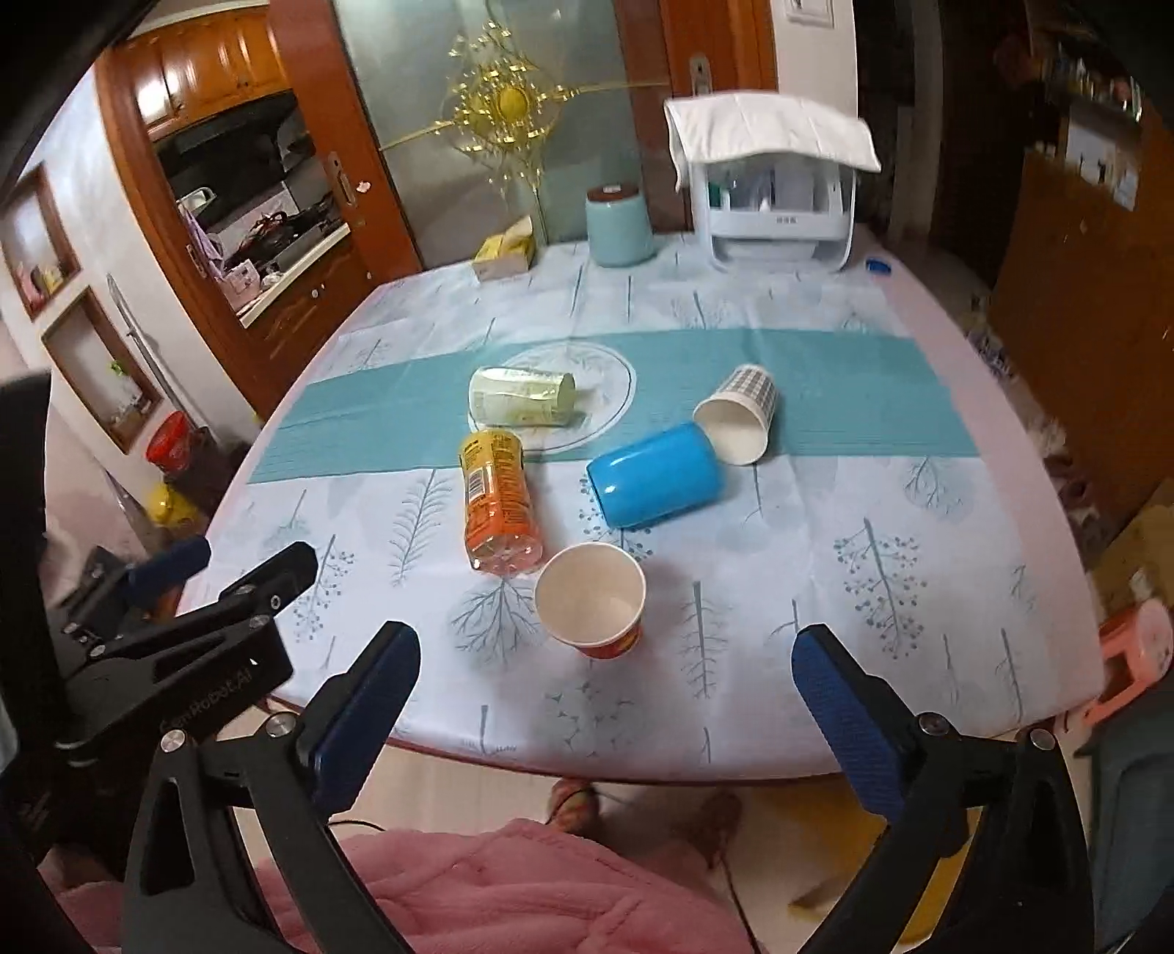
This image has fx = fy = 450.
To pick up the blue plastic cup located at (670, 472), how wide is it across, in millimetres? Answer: 68 millimeters
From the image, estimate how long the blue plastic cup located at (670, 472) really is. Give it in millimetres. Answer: 104 millimeters
